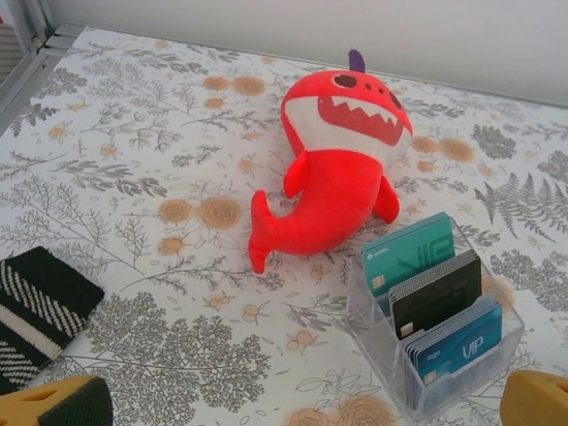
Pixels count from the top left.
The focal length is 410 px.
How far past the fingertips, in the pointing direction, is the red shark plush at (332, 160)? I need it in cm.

27.5 cm forward.

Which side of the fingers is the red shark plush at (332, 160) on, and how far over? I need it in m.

About 0.026 m right.

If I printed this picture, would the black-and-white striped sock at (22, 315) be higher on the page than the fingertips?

Yes.

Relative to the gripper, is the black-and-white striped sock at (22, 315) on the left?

yes

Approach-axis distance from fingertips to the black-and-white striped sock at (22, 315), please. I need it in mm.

168 mm in the pointing direction.

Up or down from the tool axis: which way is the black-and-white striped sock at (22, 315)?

Move the gripper down.

